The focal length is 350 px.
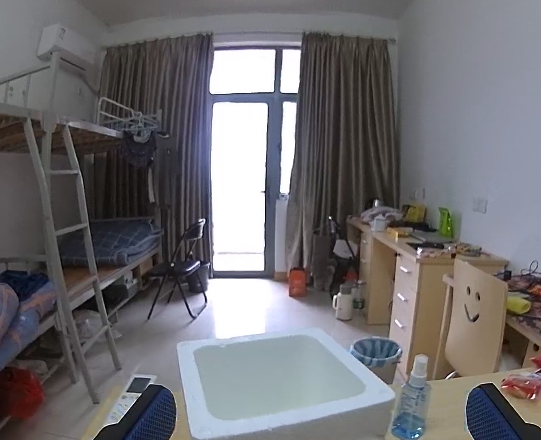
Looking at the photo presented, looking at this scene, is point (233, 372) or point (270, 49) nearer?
point (233, 372)

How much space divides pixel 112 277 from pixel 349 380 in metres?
2.46

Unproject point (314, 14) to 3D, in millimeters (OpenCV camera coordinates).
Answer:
(404, -2368, 3504)

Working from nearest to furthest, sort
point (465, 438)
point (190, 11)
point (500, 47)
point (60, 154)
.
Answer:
1. point (465, 438)
2. point (500, 47)
3. point (60, 154)
4. point (190, 11)

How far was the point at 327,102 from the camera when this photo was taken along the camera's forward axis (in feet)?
11.61

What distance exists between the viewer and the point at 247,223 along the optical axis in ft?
12.77

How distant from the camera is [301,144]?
142.65 inches

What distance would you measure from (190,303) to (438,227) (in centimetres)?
222.9

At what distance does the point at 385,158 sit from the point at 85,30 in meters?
3.62

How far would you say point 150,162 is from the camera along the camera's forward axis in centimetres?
308.2

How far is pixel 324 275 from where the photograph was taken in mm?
3332

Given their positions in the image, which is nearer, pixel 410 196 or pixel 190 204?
pixel 410 196

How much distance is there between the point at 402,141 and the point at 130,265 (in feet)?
9.45

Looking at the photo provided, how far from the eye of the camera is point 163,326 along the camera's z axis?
8.354 feet

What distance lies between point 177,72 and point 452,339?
3614 millimetres

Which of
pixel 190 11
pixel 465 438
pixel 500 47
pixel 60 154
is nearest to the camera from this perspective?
pixel 465 438

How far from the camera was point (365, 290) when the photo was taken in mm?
2659

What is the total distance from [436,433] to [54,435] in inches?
65.63

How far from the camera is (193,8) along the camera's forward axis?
343.4cm

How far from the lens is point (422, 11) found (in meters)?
2.77

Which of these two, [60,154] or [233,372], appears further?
[60,154]

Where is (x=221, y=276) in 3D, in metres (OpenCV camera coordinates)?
(-0.560, 0.619, 3.902)

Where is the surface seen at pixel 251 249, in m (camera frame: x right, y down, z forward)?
(-0.213, 0.324, 3.914)
